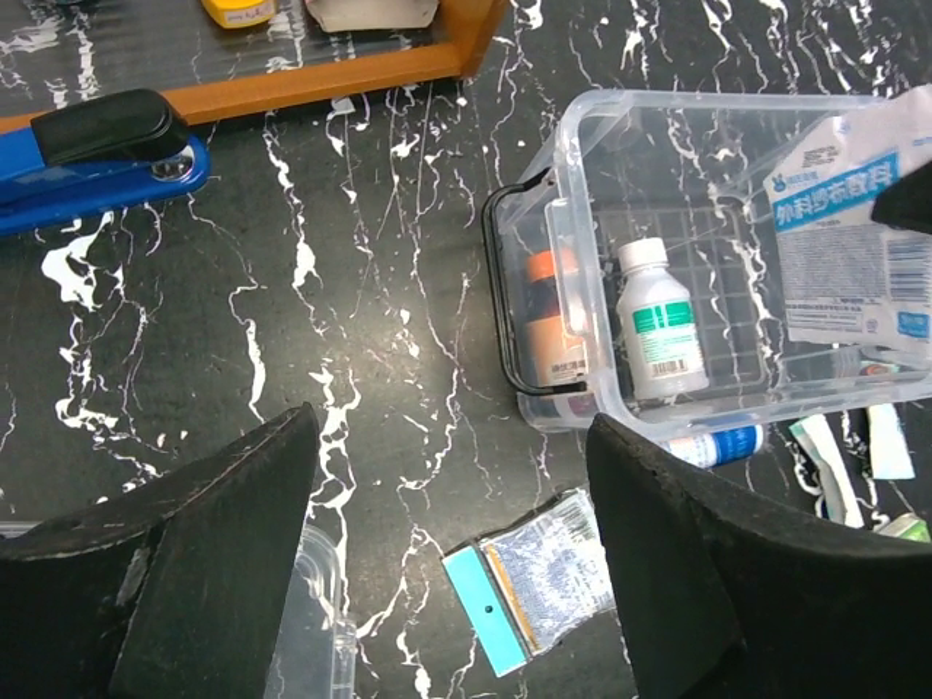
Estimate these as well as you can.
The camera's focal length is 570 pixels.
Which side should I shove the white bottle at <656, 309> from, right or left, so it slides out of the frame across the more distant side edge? right
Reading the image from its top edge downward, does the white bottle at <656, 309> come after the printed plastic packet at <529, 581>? no
